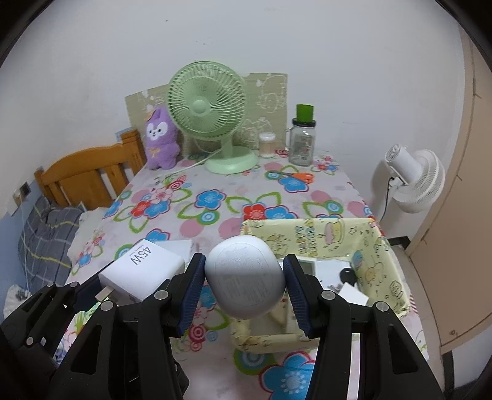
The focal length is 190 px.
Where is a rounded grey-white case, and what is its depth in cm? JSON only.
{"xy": [246, 280], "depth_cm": 10.3}
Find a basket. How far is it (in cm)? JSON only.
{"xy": [311, 243], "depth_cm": 26.5}
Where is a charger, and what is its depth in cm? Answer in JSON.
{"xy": [143, 271], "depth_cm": 11.7}
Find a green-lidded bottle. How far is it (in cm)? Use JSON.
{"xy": [303, 138], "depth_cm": 50.9}
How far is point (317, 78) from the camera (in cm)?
49.8
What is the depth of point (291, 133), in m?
0.526
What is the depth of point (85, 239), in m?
0.452
